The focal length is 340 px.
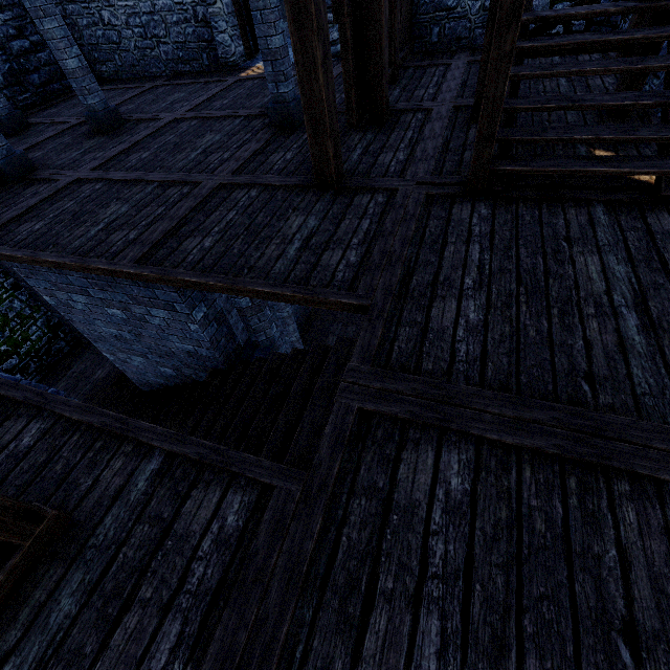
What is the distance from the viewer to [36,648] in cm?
170

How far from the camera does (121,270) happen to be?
3832 millimetres

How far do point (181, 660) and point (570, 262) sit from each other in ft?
12.7

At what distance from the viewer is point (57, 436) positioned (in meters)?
2.51

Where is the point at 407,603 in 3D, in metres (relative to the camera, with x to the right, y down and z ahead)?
(0.35, 1.31, 1.63)

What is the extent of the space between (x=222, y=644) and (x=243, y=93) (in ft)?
33.7

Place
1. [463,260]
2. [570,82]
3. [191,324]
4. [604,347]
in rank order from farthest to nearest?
[570,82], [191,324], [463,260], [604,347]

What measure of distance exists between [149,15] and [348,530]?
1474cm

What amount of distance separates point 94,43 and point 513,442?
16.7 metres

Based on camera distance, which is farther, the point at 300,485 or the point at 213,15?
the point at 213,15

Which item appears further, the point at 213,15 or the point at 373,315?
the point at 213,15

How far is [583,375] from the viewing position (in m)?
2.29

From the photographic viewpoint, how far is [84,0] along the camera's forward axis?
410 inches

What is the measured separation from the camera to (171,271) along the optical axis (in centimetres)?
367

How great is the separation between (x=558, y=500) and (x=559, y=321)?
1.38 metres

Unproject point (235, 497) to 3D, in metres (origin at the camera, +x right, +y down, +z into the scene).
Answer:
(-0.61, 1.00, 2.06)

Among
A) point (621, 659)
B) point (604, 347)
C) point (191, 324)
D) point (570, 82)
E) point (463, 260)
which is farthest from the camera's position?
point (570, 82)

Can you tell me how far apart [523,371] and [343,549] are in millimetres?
1671

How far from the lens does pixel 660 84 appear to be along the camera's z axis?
4719 millimetres

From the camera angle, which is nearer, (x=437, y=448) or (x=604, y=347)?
(x=437, y=448)

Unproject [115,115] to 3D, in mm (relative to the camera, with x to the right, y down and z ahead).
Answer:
(-5023, -5023, 7672)

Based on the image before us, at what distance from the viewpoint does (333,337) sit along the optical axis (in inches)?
628

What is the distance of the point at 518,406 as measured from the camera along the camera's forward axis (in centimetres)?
217
